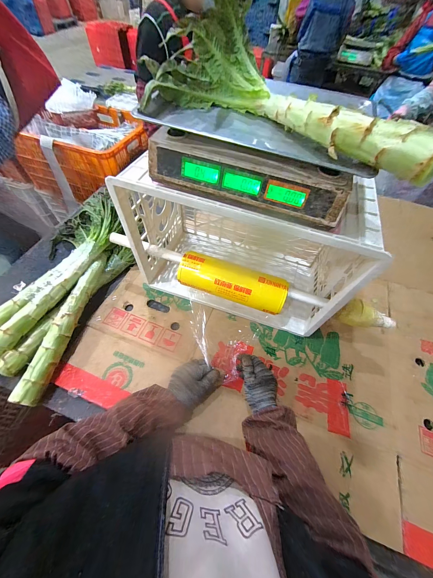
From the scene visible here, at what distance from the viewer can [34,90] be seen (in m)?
0.694

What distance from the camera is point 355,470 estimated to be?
1.465 feet

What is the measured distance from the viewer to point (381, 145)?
0.245 meters

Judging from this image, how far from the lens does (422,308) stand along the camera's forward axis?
0.713 meters

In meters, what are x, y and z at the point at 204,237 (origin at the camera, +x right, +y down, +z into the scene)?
(-0.041, -0.177, 0.765)

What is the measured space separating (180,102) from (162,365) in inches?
20.84

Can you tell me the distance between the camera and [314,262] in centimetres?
69.1

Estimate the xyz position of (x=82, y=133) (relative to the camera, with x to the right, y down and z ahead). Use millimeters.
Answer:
(-598, -692, 988)

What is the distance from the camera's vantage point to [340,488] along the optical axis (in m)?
0.432

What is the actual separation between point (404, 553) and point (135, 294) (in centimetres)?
76.6

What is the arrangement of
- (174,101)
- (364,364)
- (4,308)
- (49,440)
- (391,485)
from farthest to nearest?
(364,364) → (4,308) → (391,485) → (174,101) → (49,440)

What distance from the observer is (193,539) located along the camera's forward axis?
184 mm

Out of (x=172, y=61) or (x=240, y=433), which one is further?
(x=240, y=433)

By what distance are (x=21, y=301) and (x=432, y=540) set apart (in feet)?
3.148

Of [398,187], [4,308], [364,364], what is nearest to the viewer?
[4,308]

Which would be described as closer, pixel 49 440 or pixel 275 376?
pixel 49 440

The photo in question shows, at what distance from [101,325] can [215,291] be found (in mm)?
318

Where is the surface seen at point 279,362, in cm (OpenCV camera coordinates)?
(16.3, 19.1, 57.5)

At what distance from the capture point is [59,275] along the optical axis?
1.871ft

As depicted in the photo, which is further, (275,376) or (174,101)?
(275,376)

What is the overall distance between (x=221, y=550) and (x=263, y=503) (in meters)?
0.065

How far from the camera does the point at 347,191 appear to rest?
305 millimetres

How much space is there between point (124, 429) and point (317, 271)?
593 mm
